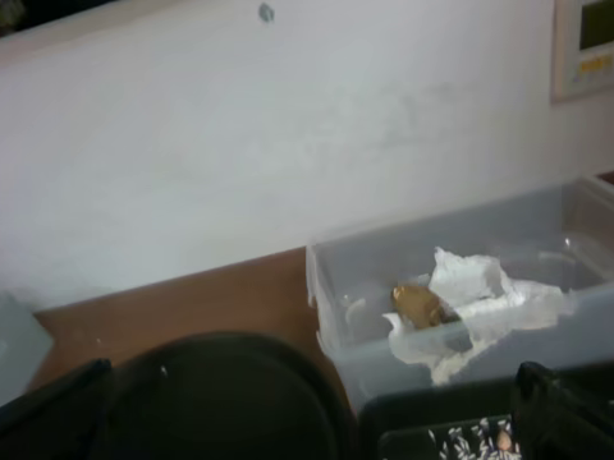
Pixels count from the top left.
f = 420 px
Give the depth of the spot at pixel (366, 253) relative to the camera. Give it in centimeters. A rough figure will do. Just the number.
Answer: 50
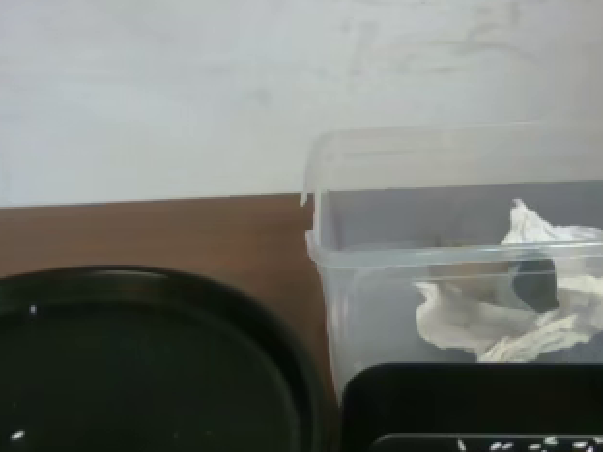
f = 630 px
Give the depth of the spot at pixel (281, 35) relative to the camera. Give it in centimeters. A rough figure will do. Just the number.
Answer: 57
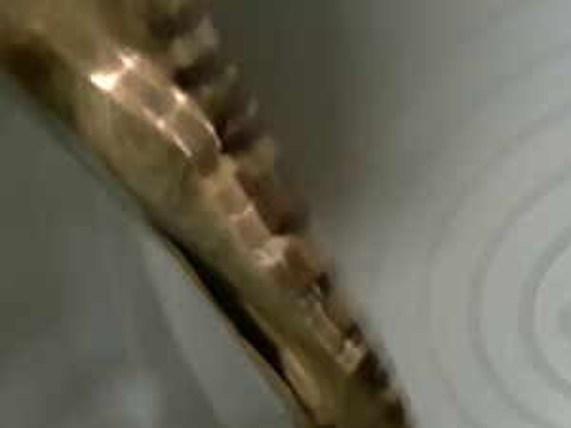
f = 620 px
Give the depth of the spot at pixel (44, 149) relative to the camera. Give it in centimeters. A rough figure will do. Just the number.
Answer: 8
